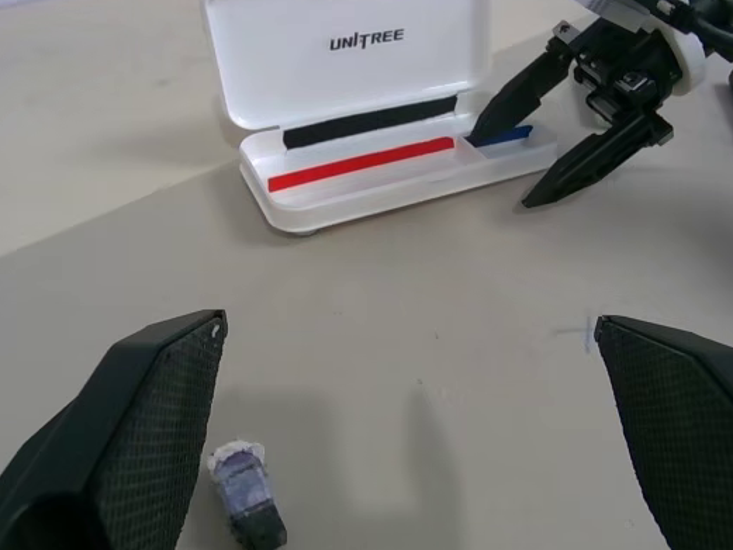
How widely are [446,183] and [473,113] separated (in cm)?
8.5

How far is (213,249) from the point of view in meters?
0.278

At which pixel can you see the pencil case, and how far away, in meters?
[362, 113], 0.332 meters

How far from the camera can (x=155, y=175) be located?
0.319 metres

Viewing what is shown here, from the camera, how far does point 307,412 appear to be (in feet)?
0.710

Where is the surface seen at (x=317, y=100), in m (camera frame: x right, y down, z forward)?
(-0.029, -0.101, 0.324)

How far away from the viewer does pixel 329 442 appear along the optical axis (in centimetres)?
20.7

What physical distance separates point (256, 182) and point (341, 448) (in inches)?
5.92

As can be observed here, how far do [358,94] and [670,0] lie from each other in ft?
0.552

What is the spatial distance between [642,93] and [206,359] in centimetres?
27.0

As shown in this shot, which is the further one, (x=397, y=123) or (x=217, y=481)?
(x=397, y=123)

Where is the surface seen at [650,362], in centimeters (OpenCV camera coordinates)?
(4.4, 1.4, 8.4)

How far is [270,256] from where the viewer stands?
276 millimetres

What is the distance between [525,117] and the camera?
1.092 ft

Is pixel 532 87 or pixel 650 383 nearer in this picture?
pixel 650 383

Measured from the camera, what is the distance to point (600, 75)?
29.6cm

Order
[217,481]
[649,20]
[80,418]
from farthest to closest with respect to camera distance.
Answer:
[649,20] → [217,481] → [80,418]

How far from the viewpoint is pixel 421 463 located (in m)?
0.202
